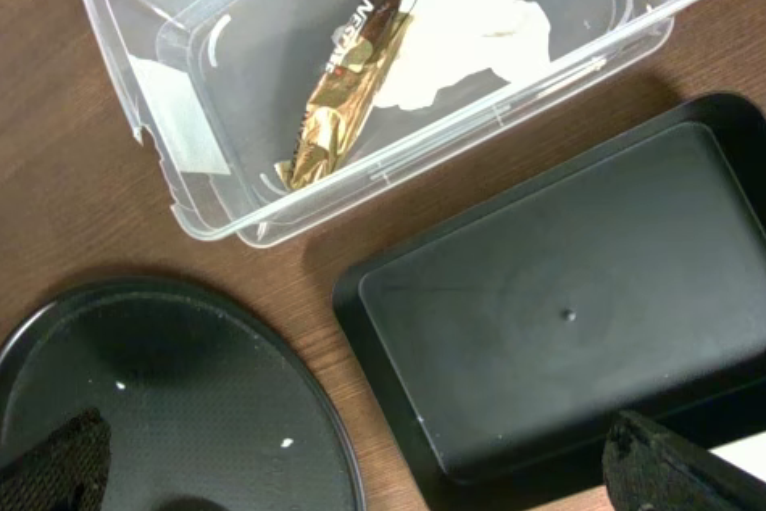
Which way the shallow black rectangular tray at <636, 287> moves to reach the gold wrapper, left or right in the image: left.
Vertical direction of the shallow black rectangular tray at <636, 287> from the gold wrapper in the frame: down
